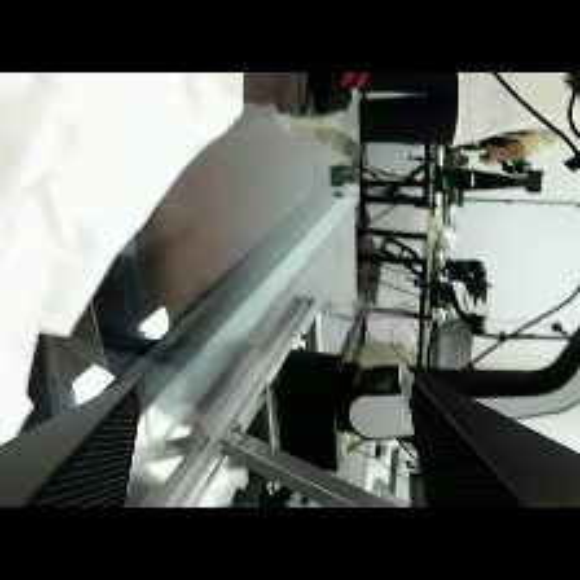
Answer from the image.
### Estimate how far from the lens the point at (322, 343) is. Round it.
Looks like 100 centimetres.

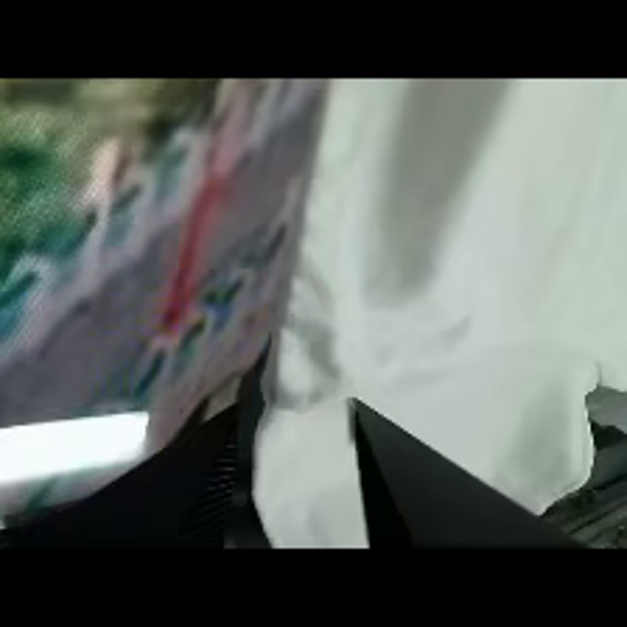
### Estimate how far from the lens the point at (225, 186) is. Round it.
Looks like 17 centimetres.

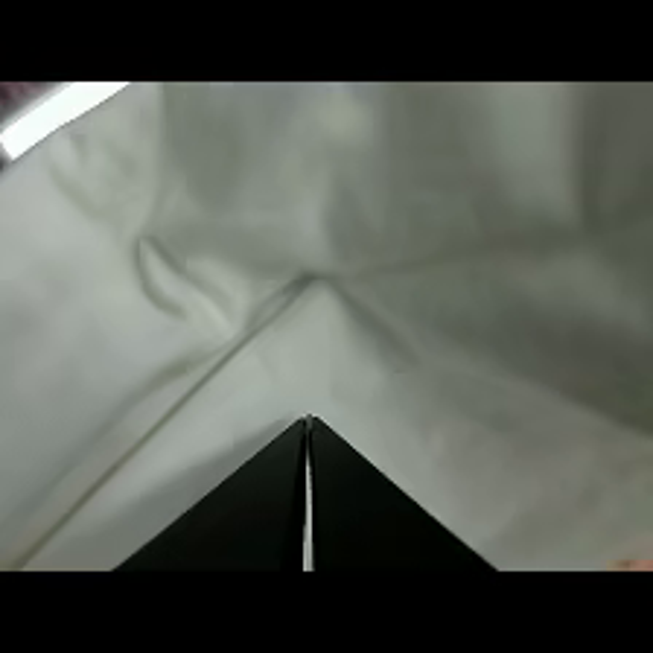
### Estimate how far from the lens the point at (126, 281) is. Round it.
Looks like 21 centimetres.

